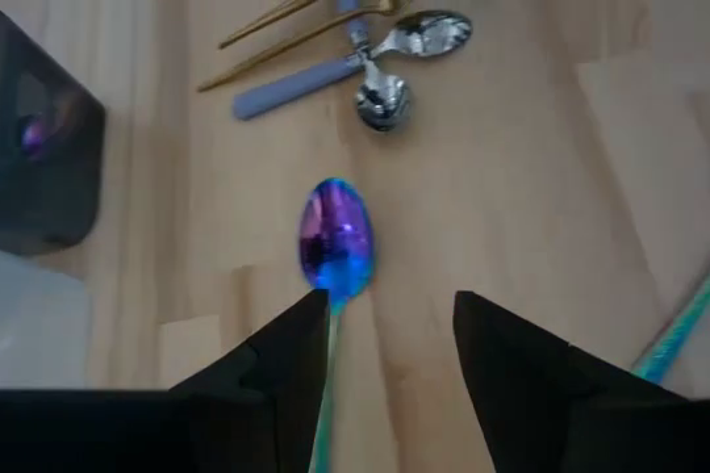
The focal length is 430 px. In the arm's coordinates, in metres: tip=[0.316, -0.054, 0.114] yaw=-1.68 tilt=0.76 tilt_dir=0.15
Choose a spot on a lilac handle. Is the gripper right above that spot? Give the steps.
Lilac handle: pixel (292, 87)
Going straight down, the gripper lands at: (437, 362)
Error right in the picture ≈ -0.081 m
Error up in the picture ≈ 0.175 m
Picture right, in the arm's axes = (cos(yaw), sin(yaw)) = (cos(-1.68), sin(-1.68)) = (-0.109, -0.994)
Picture up, in the arm's axes = (-sin(yaw), cos(yaw)) = (0.994, -0.109)
Move = error right * picture right + error up * picture up = -0.081 * (-0.109, -0.994) + 0.175 * (0.994, -0.109) = (0.183, 0.061) m
Goal = tip + move = (0.316, -0.054) + (0.183, 0.061) = (0.499, 0.007) m
Distance to move = sqrt(0.183^2 + 0.061^2) = 0.193 m
Lined up (within 0.02 m)? 0.193 >= 0.02, so no
